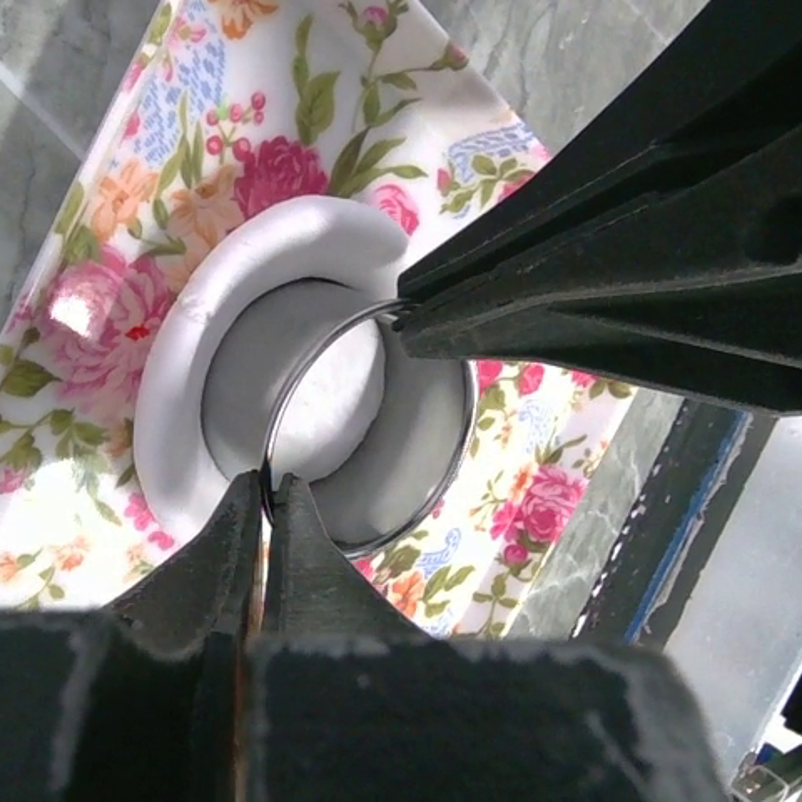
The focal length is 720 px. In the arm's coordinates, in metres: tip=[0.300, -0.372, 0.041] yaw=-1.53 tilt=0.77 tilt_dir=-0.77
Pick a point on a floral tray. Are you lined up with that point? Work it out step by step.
Floral tray: pixel (293, 99)
Where the gripper would land if it went straight down: (202, 436)
Gap right in the picture ~ 0.023 m
Gap up in the picture ~ 0.075 m
Picture right, in the arm's axes = (cos(yaw), sin(yaw)) = (cos(-1.53), sin(-1.53)) = (0.041, -0.999)
Picture up, in the arm's axes = (-sin(yaw), cos(yaw)) = (0.999, 0.041)
Move = gap right * picture right + gap up * picture up = 0.023 * (0.041, -0.999) + 0.075 * (0.999, 0.041) = (0.076, -0.020) m
Target = tip + move = (0.300, -0.372) + (0.076, -0.020) = (0.376, -0.392) m
Distance to move = sqrt(0.076**2 + (-0.020)**2) = 0.079 m
Lined up (within 0.02 m)? 0.079 >= 0.02, so no
